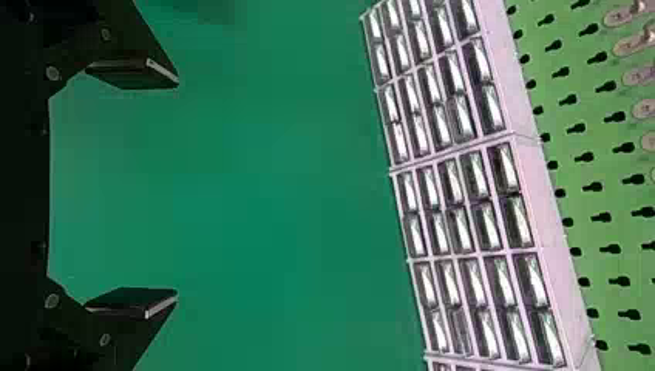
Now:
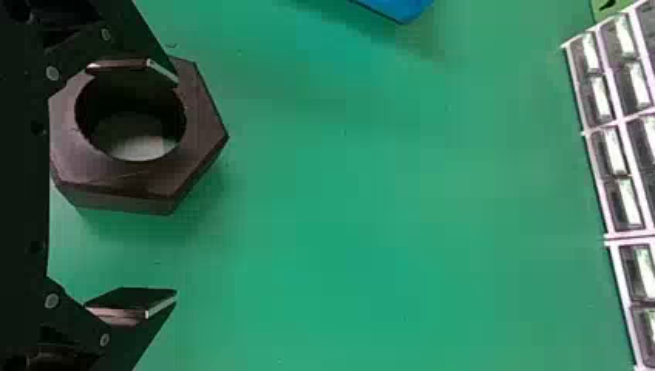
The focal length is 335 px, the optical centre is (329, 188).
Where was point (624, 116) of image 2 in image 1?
[396, 76]
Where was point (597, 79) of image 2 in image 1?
[379, 46]
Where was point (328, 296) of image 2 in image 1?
[121, 227]
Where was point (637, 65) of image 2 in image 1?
[401, 36]
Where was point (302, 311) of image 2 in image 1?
[94, 240]
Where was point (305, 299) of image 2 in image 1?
[96, 231]
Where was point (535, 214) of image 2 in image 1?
[327, 154]
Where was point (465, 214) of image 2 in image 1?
[259, 157]
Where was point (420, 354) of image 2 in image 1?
[216, 265]
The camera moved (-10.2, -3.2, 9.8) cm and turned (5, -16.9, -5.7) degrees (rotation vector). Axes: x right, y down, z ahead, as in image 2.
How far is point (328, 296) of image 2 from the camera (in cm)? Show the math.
Match in image 1: (121, 227)
Lens distortion: small
With the camera's turn undone = (121, 227) rotated by (-5, 16.9, 5.7) degrees = (234, 236)
Disparity in x = 234 − 328 = -94 px
Pixels from centre = 234 − 329 = -95 px
Depth = (focal length × move right − pixels from centre × move ahead) ÷ disparity = (335 × (-10.2) − (-95) × 9.8) ÷ (-94) = (-3417 − (-931)) ÷ (-94) = -2486 ÷ (-94) = 26.4 cm
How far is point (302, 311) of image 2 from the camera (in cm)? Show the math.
Match in image 1: (94, 240)
Lens distortion: small
With the camera's turn undone = (94, 240) rotated by (-5, 16.9, 5.7) degrees = (212, 245)
Disparity in x = 212 − 302 = -90 px
Pixels from centre = 212 − 329 = -117 px
Depth = (focal length × move right − pixels from centre × move ahead) ÷ disparity = (335 × (-10.2) − (-117) × 9.8) ÷ (-90) = (-3417 − (-1146.6)) ÷ (-90) = -2270.4 ÷ (-90) = 25.2 cm
